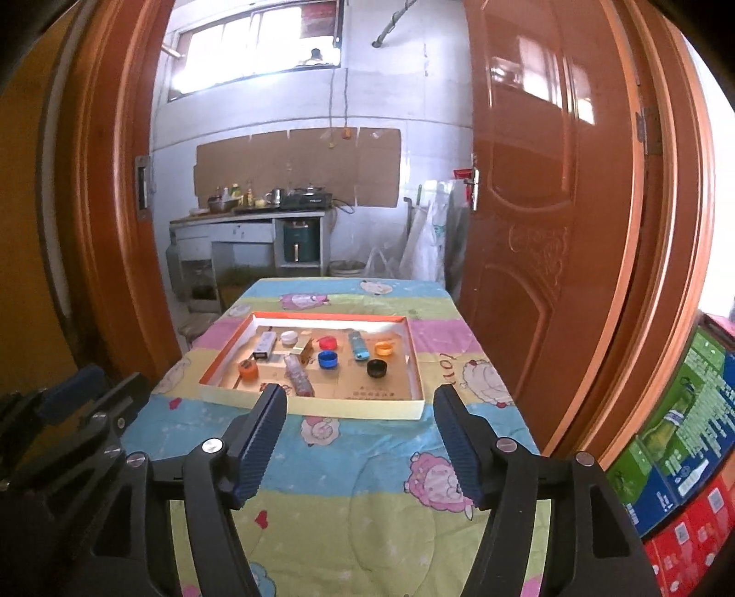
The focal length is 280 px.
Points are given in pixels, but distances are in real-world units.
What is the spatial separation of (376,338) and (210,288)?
6.487 ft

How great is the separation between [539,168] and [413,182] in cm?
163.7

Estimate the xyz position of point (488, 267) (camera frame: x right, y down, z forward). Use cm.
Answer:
(46.7, -17.3, 97.2)

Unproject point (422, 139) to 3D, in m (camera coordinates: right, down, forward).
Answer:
(0.476, -1.394, 1.919)

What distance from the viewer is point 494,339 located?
92.3 centimetres

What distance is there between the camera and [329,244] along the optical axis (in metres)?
2.06

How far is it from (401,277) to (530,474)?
5.586 ft

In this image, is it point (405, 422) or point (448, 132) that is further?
point (448, 132)

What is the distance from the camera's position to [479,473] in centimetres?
7.0

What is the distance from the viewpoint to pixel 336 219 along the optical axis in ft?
7.15

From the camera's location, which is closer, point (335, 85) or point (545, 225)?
point (545, 225)

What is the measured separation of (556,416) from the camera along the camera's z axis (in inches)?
21.33

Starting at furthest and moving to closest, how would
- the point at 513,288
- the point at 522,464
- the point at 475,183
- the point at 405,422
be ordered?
the point at 475,183, the point at 513,288, the point at 405,422, the point at 522,464

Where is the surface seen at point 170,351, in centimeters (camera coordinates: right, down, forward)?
(-32.9, 6.3, 40.3)

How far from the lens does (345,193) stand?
211.6cm

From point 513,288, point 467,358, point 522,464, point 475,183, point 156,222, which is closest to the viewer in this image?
point 522,464

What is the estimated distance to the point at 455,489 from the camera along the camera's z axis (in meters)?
0.24

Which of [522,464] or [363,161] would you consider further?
[363,161]

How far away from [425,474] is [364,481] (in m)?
0.06

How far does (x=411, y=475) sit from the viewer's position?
10.27 inches

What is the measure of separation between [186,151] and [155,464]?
2871 millimetres

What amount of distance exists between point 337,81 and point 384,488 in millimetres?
2539

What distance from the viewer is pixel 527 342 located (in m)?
0.71
